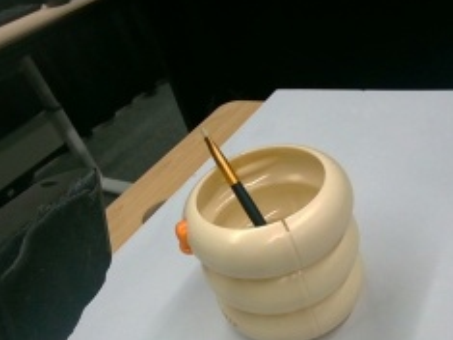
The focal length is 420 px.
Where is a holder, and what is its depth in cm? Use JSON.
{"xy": [276, 244], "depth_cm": 21.5}
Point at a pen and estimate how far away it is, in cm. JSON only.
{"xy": [236, 182], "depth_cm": 26.8}
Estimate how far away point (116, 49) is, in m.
2.380
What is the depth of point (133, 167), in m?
1.938
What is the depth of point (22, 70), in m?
1.489
